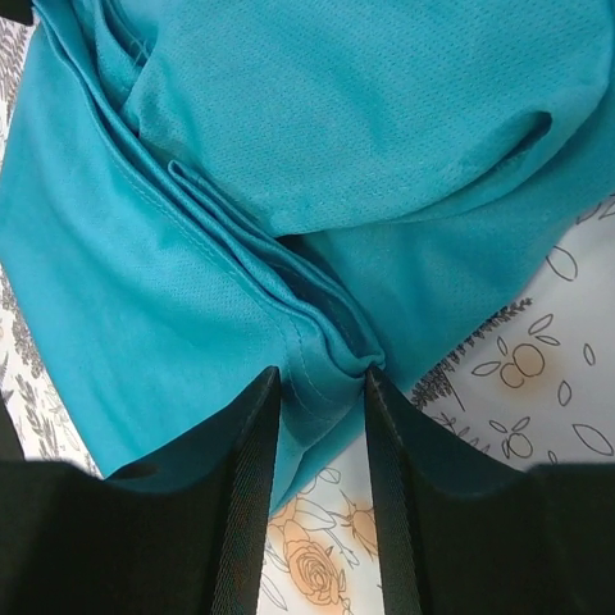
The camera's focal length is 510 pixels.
**Look at the teal cloth at (309, 188): is the floral cloth at (605, 364) to its left or its right in the photo?**
Right.

**After a forward step of 2 centimetres, would the gripper's fingertips sit beyond the teal cloth at (309, 188)? (yes/no)**
No.

**Which vertical direction in the frame gets the teal cloth at (309, 188) over to the floral cloth at (605, 364)?**
Down.

